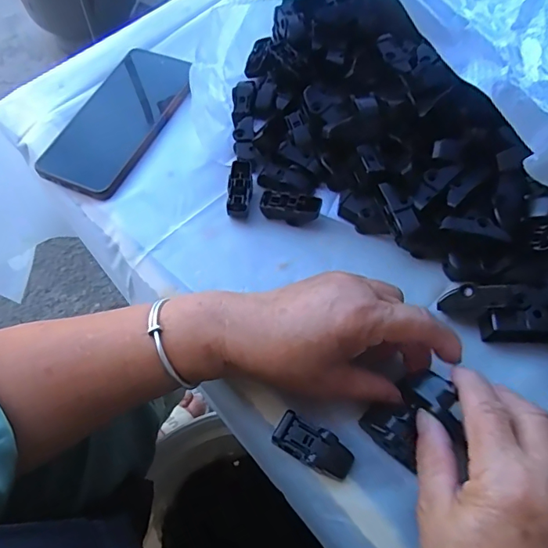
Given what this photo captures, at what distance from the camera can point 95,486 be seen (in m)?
0.349

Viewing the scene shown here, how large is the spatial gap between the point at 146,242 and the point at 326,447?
8.04 inches

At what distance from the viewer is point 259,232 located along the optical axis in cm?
37.6

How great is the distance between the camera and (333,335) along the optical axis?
262mm

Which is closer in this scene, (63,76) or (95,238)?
(95,238)

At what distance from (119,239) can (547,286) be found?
0.314m

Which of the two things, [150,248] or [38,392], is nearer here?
[38,392]

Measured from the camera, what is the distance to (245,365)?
0.886 ft

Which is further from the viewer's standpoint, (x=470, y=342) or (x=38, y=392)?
(x=470, y=342)

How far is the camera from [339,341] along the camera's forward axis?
26.3 cm

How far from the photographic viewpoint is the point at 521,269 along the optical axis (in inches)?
13.28

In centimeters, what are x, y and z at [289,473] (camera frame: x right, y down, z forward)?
(1.0, 12.7, 29.4)

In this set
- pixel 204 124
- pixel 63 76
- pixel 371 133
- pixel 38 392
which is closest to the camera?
pixel 38 392

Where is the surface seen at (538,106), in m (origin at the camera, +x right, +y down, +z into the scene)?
(0.139, -0.088, 0.268)

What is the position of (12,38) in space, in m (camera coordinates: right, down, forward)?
(-0.765, -0.684, 1.365)

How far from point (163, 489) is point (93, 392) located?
364 mm

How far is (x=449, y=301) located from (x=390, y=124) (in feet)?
0.468

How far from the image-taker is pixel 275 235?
0.375 meters

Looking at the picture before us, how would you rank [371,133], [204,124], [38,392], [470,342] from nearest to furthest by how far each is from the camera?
[38,392]
[470,342]
[371,133]
[204,124]

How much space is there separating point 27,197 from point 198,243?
0.854 ft

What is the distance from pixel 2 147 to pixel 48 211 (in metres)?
0.080

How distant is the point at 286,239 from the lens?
1.223 ft

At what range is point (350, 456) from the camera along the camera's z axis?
0.947 ft
